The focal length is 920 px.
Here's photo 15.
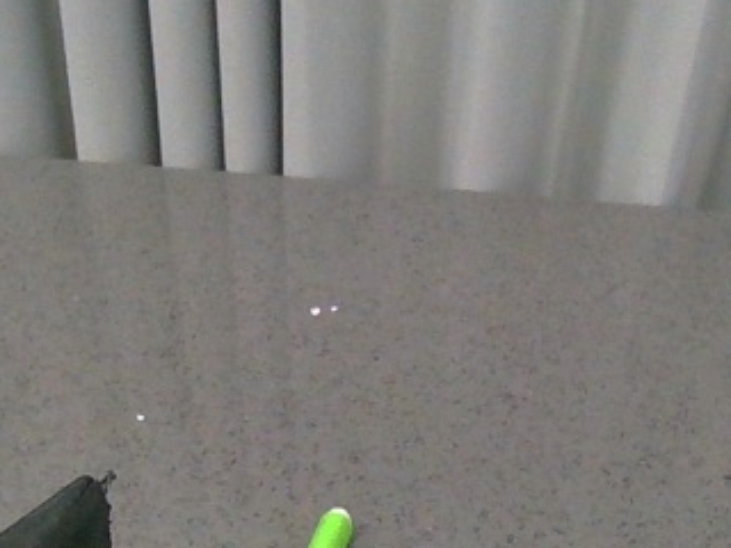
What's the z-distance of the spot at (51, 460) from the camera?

approximately 44.5 cm

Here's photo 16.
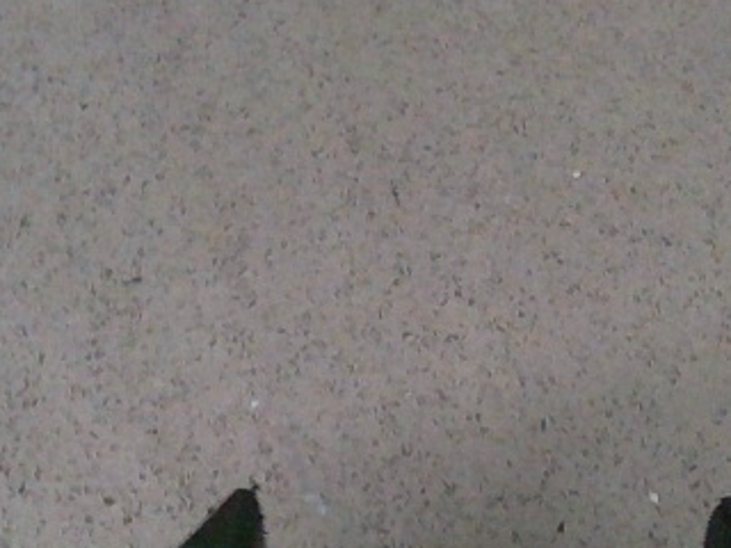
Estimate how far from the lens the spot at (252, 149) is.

approximately 35.2 cm

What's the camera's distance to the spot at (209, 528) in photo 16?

approximately 8.8 cm

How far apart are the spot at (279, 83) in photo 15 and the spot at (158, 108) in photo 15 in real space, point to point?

approximately 9.8 cm

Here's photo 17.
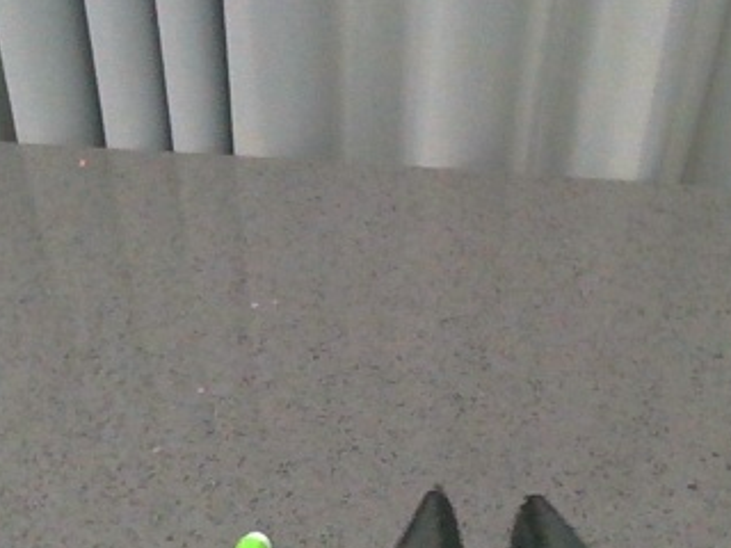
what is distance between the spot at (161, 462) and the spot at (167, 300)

approximately 13.8 cm

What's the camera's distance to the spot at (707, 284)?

approximately 55.6 cm

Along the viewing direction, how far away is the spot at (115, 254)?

approximately 57.7 cm

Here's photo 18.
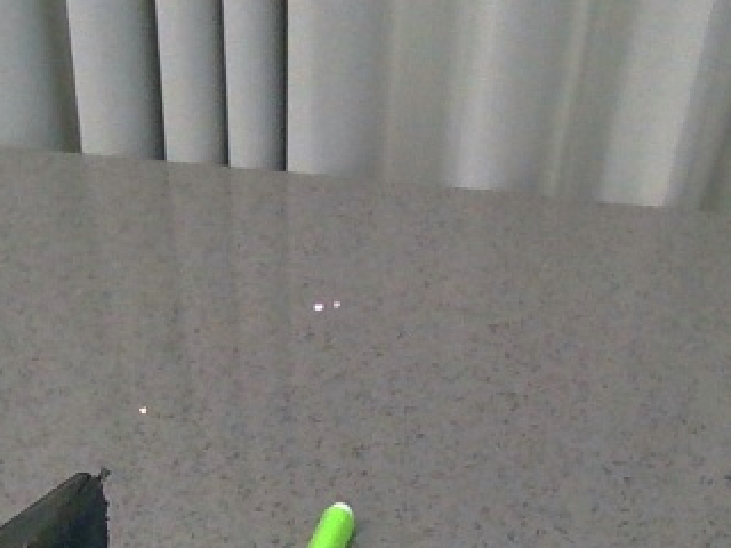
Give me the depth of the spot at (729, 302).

approximately 58.5 cm

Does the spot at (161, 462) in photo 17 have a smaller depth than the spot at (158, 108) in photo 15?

yes

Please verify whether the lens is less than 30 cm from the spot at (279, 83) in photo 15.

no

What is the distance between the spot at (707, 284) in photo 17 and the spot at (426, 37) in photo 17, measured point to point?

approximately 24.7 cm

